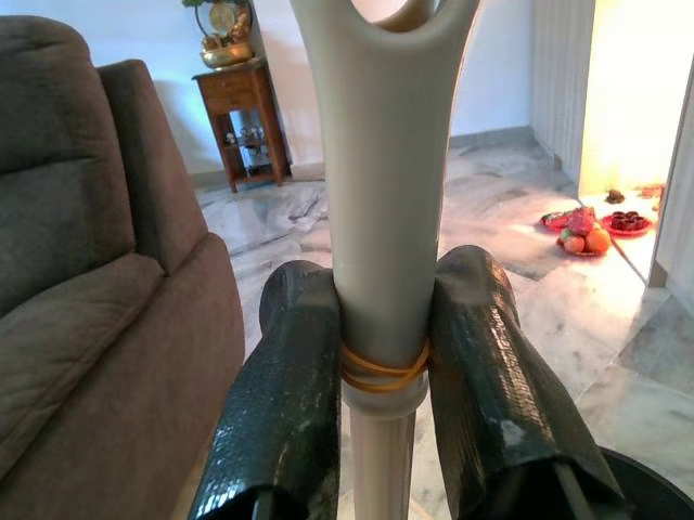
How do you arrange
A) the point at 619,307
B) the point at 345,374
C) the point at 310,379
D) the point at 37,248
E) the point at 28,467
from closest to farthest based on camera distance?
the point at 310,379 < the point at 345,374 < the point at 28,467 < the point at 37,248 < the point at 619,307

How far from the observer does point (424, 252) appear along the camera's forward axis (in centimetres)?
7.9

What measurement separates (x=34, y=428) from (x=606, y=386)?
3.599 feet

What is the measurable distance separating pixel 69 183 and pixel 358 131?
0.91m

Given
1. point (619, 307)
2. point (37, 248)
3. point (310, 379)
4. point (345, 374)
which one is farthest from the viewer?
point (619, 307)

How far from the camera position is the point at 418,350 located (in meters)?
0.09

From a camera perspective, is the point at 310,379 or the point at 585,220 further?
the point at 585,220

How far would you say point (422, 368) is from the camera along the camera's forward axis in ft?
0.31

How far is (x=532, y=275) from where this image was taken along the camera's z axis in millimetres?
1450

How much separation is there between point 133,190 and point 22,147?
200 millimetres

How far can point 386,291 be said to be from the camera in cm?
8.0

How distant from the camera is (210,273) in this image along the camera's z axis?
976 millimetres

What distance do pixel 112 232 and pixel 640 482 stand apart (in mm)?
909

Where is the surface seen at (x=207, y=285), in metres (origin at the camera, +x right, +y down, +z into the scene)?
(-0.304, 0.057, 0.952)

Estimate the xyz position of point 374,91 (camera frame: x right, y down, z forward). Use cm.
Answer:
(0.4, -2.4, 6.2)

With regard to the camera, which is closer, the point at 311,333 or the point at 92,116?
the point at 311,333

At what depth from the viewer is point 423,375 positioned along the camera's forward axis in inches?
3.75

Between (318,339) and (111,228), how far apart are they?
875 millimetres

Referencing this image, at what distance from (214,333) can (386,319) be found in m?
0.94

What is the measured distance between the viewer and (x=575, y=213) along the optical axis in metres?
1.51

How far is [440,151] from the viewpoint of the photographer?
0.07m

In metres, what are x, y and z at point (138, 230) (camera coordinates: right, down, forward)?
(-0.409, -0.056, 0.856)

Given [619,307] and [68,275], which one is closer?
[68,275]
